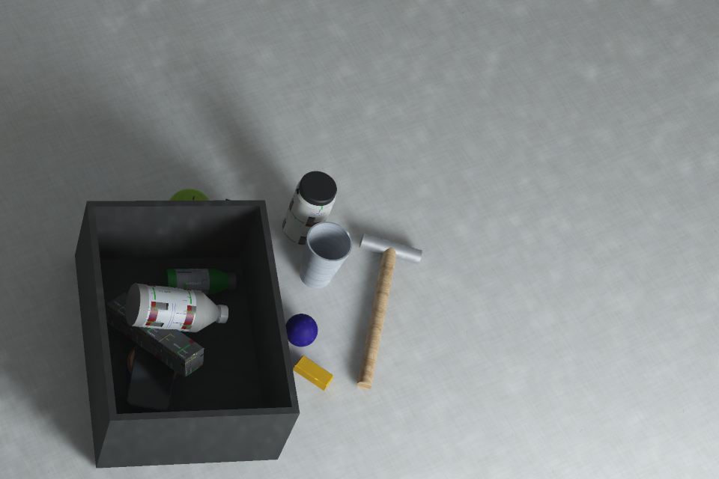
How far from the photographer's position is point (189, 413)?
282.9 cm

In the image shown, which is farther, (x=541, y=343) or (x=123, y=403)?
(x=541, y=343)

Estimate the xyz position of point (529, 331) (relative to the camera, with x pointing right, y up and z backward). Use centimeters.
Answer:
(30.5, -16.6, -327.4)

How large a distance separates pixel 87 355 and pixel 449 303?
2.185 ft

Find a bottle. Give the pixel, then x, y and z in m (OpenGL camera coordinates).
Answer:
[200,280], at (-0.270, -0.069, -3.105)

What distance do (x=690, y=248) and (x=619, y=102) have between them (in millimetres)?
344

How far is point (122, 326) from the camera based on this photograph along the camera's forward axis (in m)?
3.015

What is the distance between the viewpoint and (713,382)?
331.3cm

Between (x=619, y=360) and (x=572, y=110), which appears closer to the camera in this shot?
(x=619, y=360)

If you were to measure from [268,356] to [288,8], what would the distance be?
825mm

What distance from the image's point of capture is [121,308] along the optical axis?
3.012 m

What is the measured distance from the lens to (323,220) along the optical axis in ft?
10.493

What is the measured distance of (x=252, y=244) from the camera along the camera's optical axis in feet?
10.227

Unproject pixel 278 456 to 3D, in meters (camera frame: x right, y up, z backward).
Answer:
(-0.132, -0.358, -3.007)

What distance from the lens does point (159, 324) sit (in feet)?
9.728

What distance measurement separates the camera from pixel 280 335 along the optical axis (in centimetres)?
294.4

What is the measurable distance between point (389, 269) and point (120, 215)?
1.662ft

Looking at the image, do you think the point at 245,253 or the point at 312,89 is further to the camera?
the point at 312,89

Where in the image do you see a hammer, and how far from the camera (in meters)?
[380, 299], 3.203 meters
